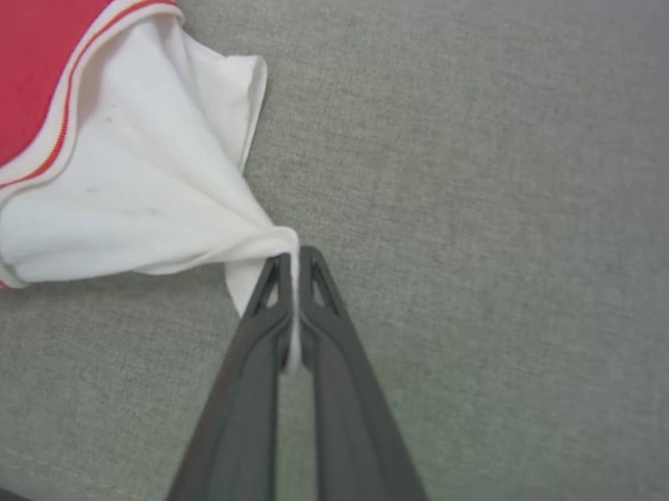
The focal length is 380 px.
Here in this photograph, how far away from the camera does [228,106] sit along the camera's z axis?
162 millimetres

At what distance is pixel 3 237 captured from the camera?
124mm

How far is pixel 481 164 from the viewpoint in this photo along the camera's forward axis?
167 millimetres

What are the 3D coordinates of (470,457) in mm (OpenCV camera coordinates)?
(50, 76, 146)

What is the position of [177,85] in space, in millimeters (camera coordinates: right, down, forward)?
(-63, -68, 147)

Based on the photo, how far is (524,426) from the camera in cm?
15.1

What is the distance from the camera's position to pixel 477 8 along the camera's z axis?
192mm

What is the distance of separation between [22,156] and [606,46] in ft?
0.930

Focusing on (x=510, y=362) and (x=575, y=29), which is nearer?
(x=510, y=362)

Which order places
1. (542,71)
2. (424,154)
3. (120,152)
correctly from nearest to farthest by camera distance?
(120,152)
(424,154)
(542,71)

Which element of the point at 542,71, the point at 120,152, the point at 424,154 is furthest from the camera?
the point at 542,71

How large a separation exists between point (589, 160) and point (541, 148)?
0.81 inches

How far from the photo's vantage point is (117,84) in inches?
5.72

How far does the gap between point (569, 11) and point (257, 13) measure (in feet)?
0.540

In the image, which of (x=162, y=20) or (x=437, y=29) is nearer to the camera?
(x=162, y=20)

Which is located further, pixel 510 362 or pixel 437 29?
pixel 437 29

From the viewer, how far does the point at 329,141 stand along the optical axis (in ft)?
0.531

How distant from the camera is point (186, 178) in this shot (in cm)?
14.2

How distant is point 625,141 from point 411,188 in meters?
0.102

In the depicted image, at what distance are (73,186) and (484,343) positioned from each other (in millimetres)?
170

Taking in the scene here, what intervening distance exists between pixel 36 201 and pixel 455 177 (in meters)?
0.167

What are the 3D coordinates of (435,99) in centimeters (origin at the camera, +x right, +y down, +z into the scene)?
(4.6, -6.9, 17.5)

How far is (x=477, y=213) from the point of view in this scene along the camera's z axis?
0.512 ft
